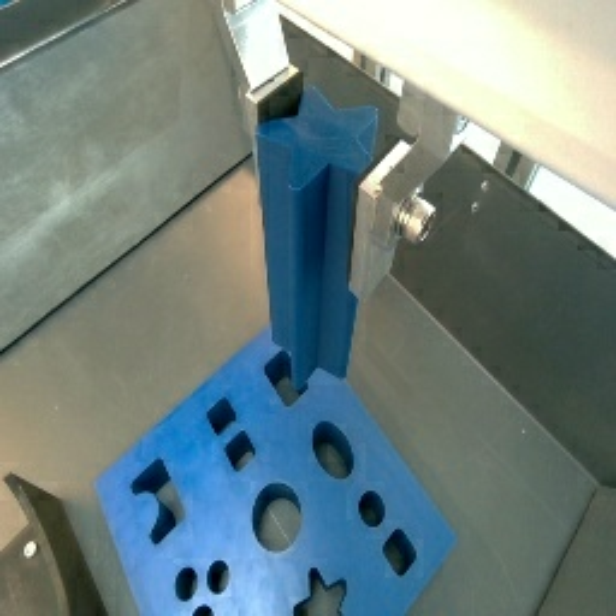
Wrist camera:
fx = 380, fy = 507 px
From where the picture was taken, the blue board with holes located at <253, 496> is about 13.1 inches away.
